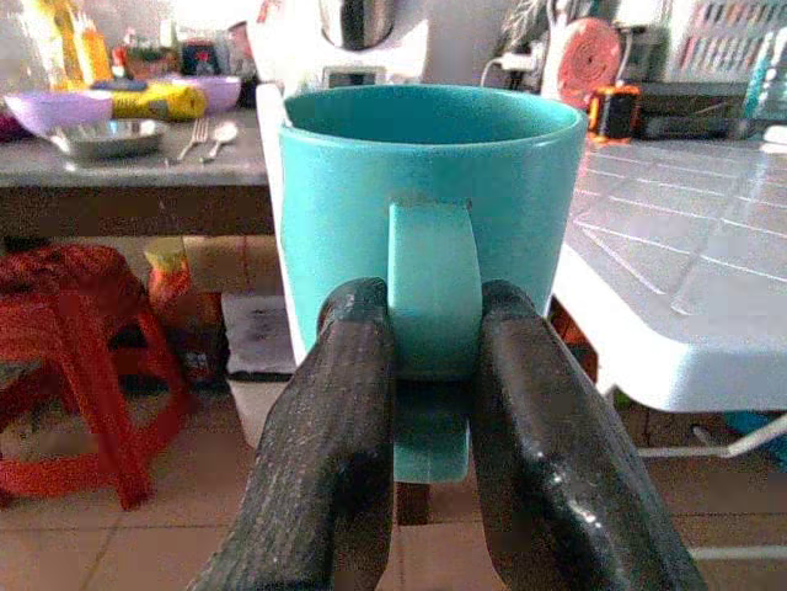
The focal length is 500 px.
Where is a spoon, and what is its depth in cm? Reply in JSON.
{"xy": [225, 132], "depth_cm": 78.6}
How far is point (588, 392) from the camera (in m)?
0.064
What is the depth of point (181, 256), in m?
1.219
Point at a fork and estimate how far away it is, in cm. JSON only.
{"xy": [201, 126], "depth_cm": 87.8}
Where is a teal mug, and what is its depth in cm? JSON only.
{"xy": [433, 190], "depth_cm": 9.3}
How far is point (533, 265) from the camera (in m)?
0.120
